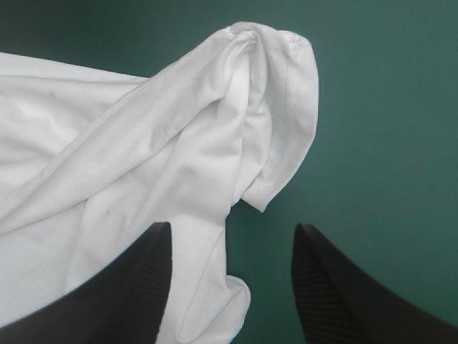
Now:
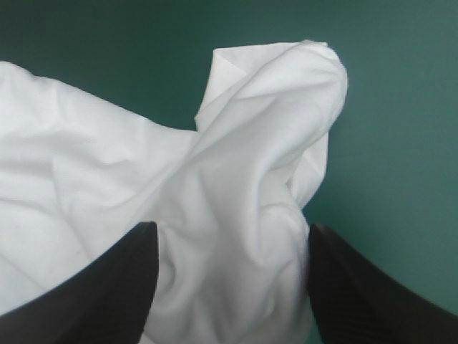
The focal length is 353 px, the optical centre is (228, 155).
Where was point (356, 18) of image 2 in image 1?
out of view
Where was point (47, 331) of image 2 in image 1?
on the gripper
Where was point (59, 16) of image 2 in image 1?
out of view
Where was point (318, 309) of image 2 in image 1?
on the gripper
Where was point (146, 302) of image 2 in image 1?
on the gripper
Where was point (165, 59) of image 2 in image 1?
out of view
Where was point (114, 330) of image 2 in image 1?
on the gripper
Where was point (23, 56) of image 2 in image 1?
out of view
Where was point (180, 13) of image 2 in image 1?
out of view
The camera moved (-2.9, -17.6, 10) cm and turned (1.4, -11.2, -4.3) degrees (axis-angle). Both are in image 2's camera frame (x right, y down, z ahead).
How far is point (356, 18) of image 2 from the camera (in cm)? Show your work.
Same point in image 1: out of view, so can't triangulate
Depth ≈ 21.8 cm
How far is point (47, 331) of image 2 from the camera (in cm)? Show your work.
Same point in image 1: it moves with the camera, so can't triangulate
Depth ≈ 6.1 cm
